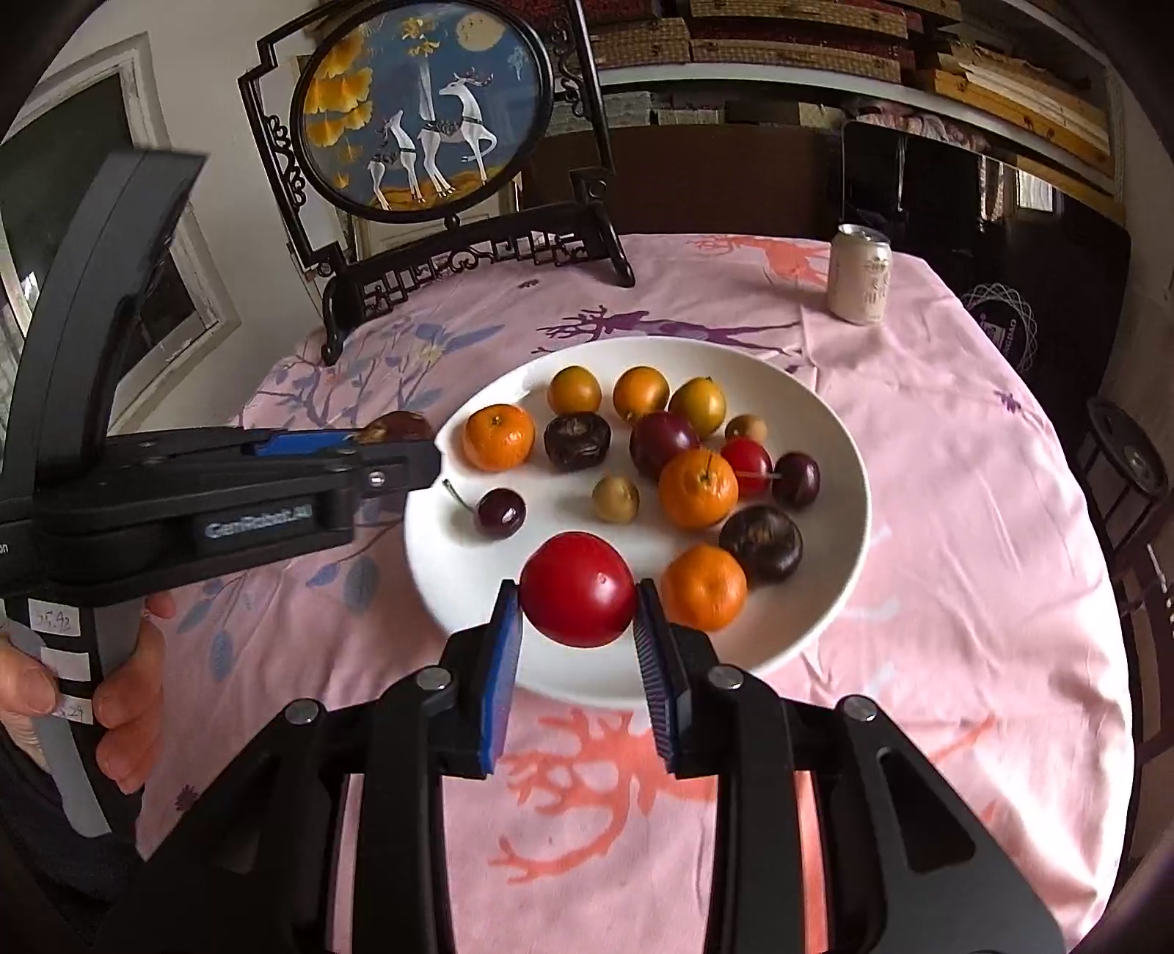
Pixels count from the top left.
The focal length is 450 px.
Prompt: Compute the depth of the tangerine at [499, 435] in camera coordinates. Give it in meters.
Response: Its depth is about 0.265 meters.

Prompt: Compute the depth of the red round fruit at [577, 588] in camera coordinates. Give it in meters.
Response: Its depth is about 0.111 meters.

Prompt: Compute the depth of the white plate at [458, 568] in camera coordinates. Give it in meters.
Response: Its depth is about 0.231 meters.

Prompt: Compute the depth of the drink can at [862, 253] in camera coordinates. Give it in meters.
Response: Its depth is about 0.314 meters.

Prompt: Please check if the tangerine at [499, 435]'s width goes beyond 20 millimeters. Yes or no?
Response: Yes

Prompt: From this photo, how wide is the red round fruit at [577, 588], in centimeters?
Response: I'd put it at 3.1 centimeters.

